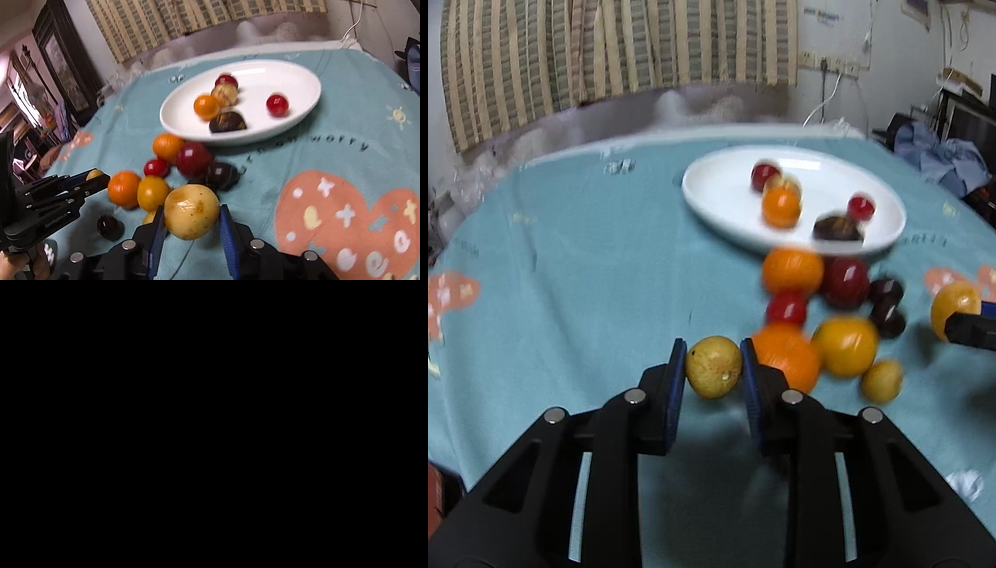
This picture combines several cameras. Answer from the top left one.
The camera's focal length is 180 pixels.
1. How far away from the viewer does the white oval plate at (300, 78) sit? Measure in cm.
Estimated at 24 cm.
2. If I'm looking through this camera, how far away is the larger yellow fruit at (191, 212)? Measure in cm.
It's 10 cm away.
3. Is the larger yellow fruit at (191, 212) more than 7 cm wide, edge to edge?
No
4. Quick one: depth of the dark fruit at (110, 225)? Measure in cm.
Around 18 cm.
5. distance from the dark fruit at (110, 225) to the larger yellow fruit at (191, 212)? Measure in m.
approx 0.12 m
